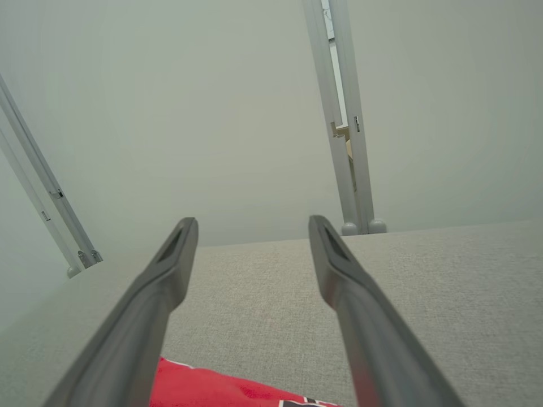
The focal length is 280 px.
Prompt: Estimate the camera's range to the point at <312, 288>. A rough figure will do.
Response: 35 centimetres.

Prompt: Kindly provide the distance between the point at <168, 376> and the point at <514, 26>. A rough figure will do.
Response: 75 centimetres.

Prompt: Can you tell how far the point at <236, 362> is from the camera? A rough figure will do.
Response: 27 centimetres.

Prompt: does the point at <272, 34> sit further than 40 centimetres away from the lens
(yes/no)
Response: Yes.

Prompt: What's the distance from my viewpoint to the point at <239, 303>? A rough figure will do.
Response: 35 centimetres.

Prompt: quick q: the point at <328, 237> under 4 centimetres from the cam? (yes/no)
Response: No.

